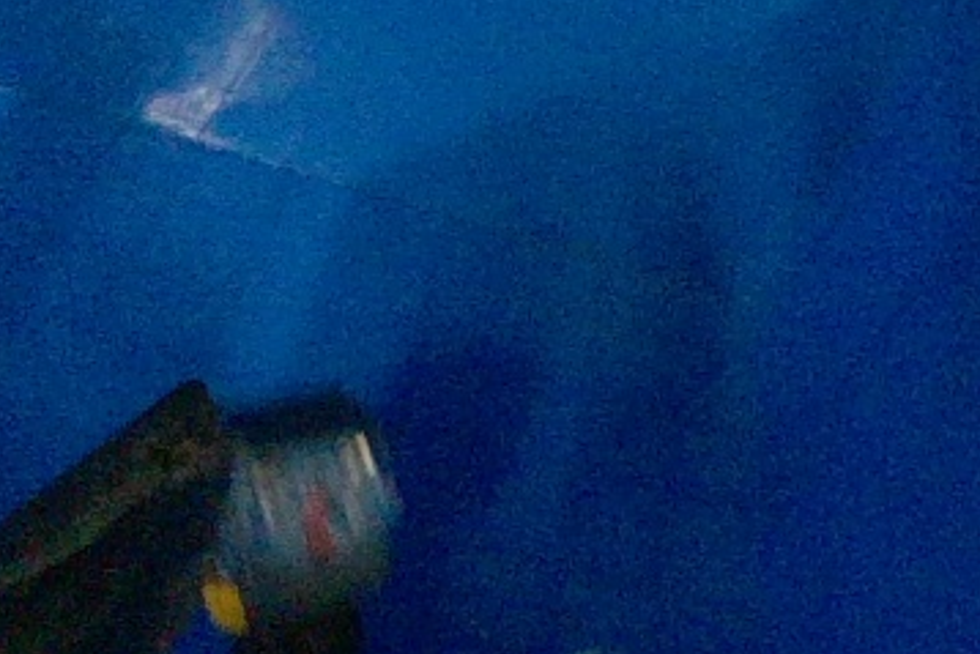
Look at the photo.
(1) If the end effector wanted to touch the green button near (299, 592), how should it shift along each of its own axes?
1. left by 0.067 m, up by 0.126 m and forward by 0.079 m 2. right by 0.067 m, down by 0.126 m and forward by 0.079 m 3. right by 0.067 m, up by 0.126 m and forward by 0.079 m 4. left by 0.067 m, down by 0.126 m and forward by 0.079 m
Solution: 4
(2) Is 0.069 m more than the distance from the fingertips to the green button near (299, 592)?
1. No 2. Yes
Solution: 1
